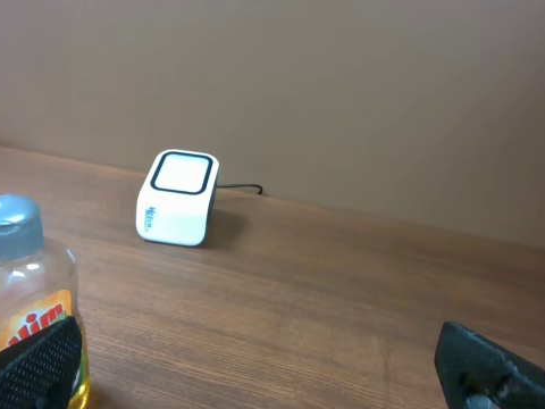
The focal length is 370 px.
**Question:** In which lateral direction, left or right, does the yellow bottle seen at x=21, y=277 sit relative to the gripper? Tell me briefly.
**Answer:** Relative to the end effector, the yellow bottle seen at x=21, y=277 falls on the left.

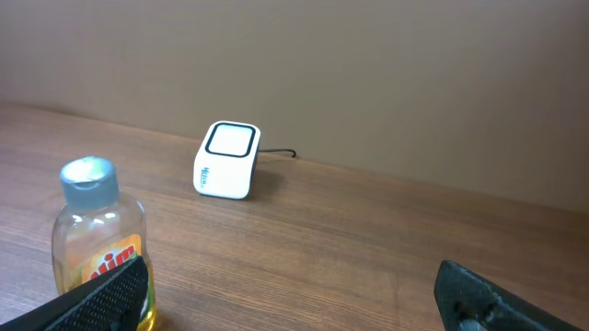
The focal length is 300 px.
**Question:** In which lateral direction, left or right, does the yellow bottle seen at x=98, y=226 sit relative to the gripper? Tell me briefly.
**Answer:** Relative to the end effector, the yellow bottle seen at x=98, y=226 falls on the left.

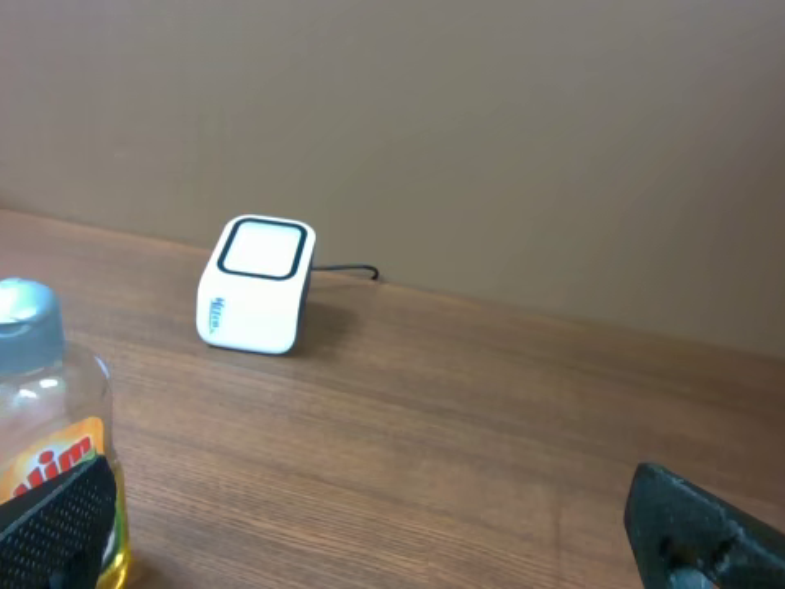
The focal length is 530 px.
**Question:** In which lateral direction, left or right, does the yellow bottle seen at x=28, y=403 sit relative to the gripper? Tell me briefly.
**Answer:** Relative to the end effector, the yellow bottle seen at x=28, y=403 falls on the left.

